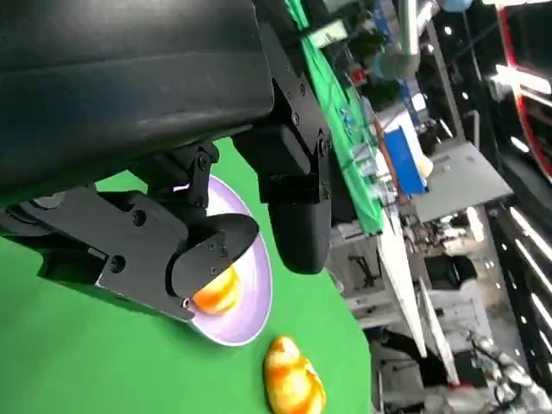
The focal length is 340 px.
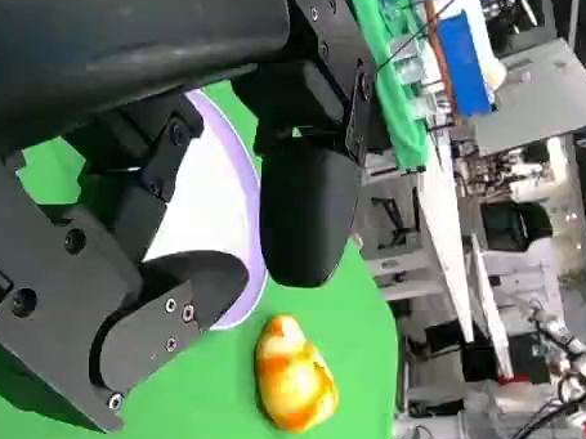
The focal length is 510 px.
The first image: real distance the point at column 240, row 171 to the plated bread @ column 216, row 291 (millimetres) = 244
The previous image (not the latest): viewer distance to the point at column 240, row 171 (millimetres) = 532
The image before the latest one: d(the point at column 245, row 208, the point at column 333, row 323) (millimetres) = 354
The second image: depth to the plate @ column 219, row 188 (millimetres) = 451
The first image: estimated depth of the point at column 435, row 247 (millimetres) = 4474
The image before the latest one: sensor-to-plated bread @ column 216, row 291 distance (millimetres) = 332
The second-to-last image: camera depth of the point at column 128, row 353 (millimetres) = 260
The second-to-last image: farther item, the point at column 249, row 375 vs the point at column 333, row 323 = point at column 333, row 323
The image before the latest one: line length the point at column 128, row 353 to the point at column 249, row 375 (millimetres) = 168
